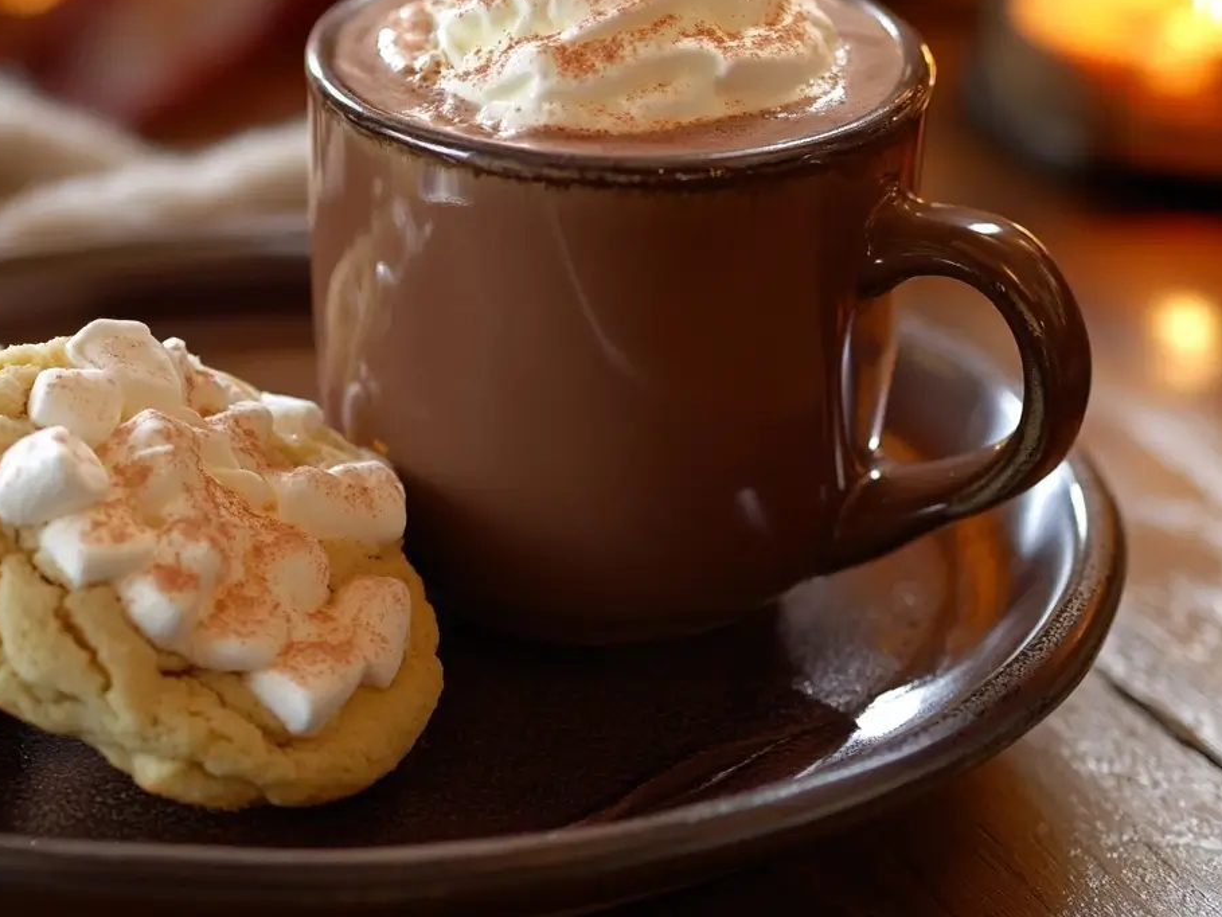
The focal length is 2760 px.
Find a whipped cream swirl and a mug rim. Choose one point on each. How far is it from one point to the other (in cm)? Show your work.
Whipped cream swirl: at (613, 3), depth: about 39.0 cm
Mug rim: at (620, 166), depth: about 37.0 cm
Difference across the image: about 2.4 cm
Depth difference = 39.0 - 37.0 = 2.0 cm
Total distance = sqrt(difference across the image^2 + depth difference^2) = sqrt(2.4^2 + 2.0^2) = 3.1 cm
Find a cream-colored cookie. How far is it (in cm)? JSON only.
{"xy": [172, 570], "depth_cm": 35.6}
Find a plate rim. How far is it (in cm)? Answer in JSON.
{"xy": [242, 869], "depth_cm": 33.4}
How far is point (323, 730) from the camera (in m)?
0.363
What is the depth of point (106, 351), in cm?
38.1
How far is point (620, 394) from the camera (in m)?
0.385
